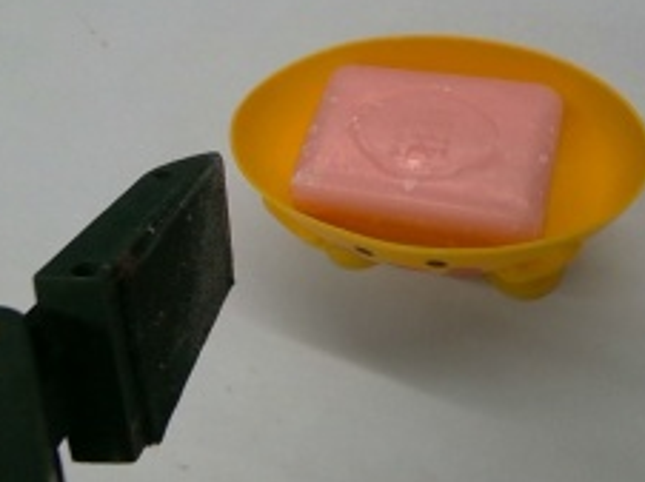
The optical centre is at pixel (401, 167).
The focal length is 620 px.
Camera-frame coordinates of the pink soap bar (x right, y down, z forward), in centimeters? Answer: (0.7, -0.1, 17.9)
